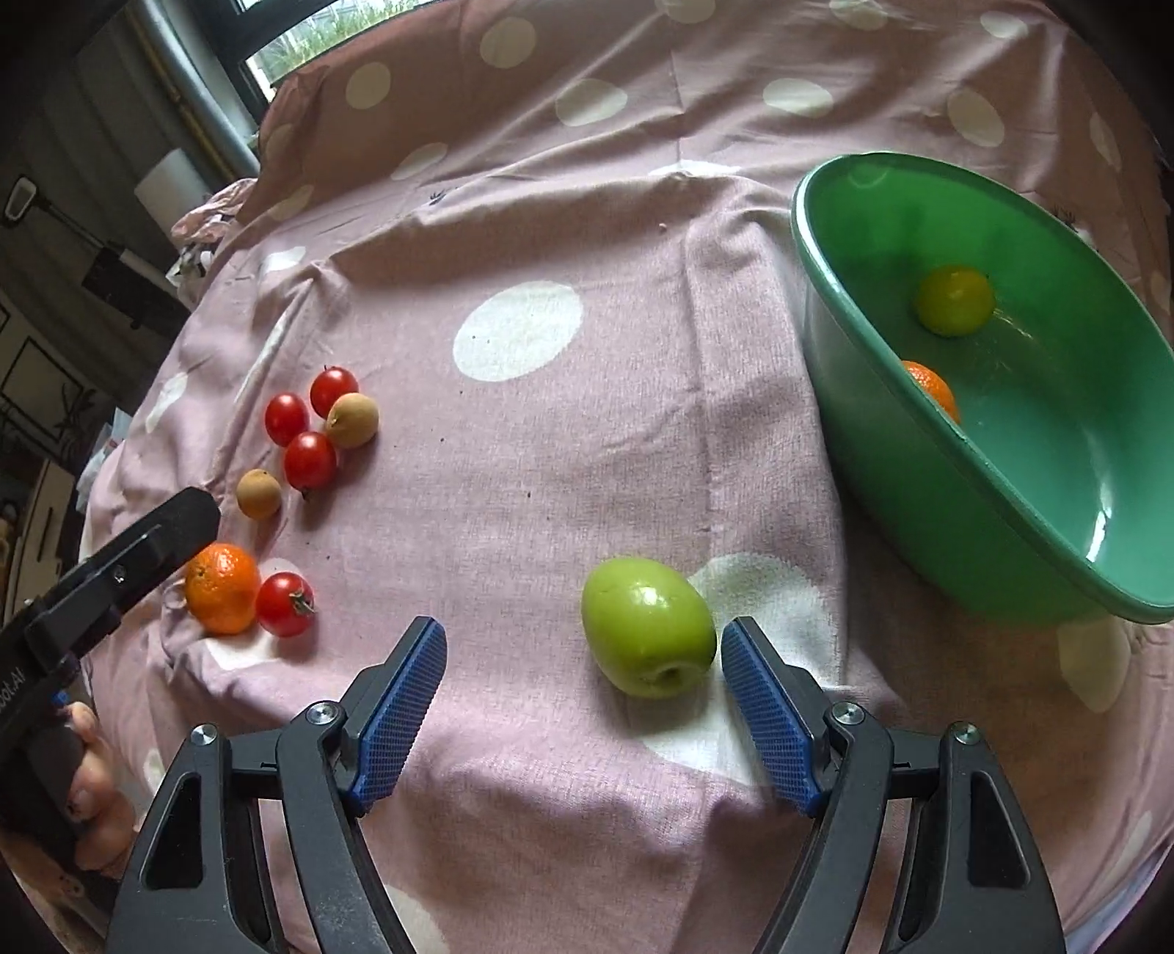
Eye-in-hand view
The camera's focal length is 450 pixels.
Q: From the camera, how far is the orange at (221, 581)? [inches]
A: Roughly 5.8 inches from the viewpoint.
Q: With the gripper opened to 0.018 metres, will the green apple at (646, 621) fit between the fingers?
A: no
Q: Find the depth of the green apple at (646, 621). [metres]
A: About 0.107 metres.
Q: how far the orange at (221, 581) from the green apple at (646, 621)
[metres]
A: Somewhere around 0.176 metres.
